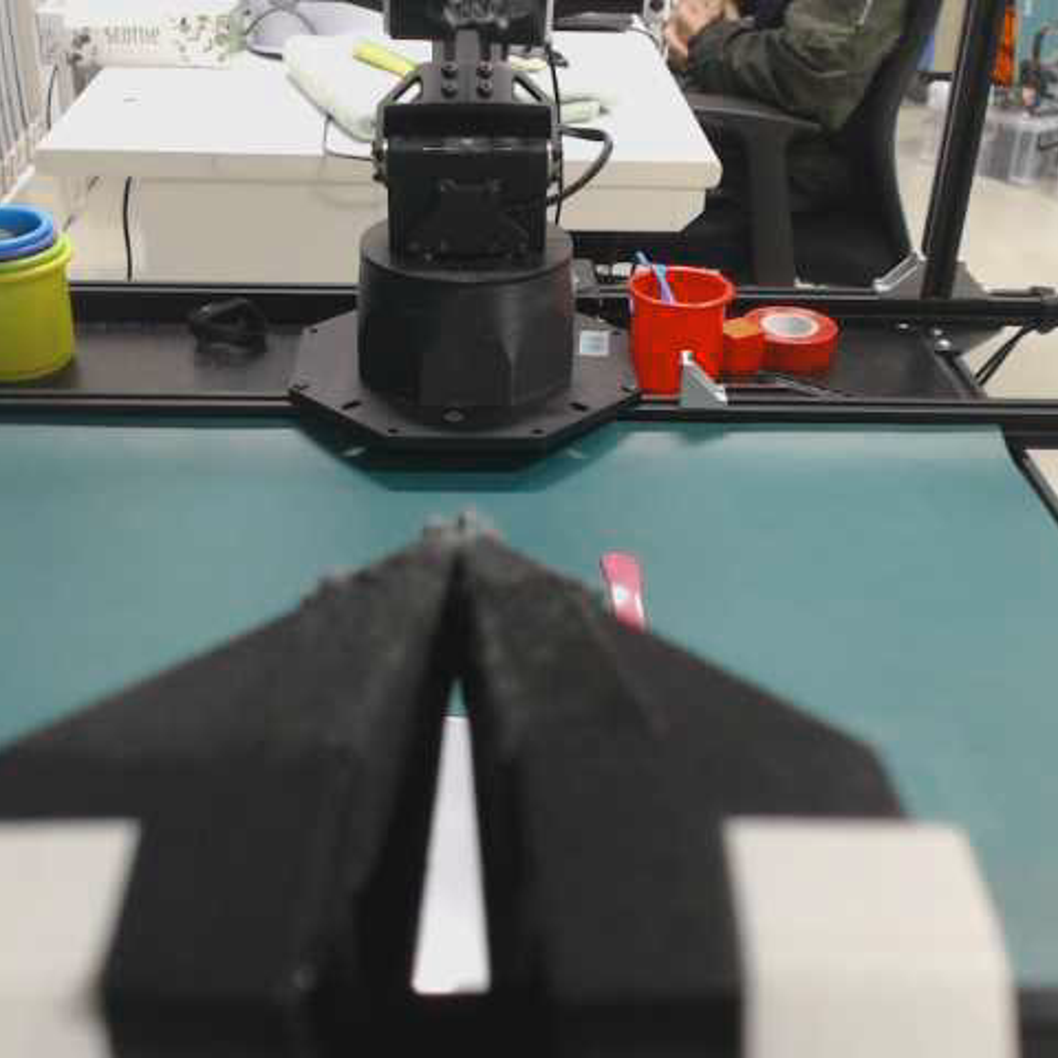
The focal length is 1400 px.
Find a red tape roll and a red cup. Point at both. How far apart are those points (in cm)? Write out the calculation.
Red tape roll: pixel (790, 340), depth ≈ 82.4 cm
Red cup: pixel (675, 327), depth ≈ 79.4 cm
Offset in the image plane ≈ 7.2 cm
Depth offset = 82.4 − 79.4 = 3.0 cm
Total distance = √(offset in the image plane² + depth offset²) = √(7.2² + 3.0²) = 7.8 cm
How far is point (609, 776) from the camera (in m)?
0.068
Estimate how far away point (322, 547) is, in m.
0.654
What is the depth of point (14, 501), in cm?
68.0
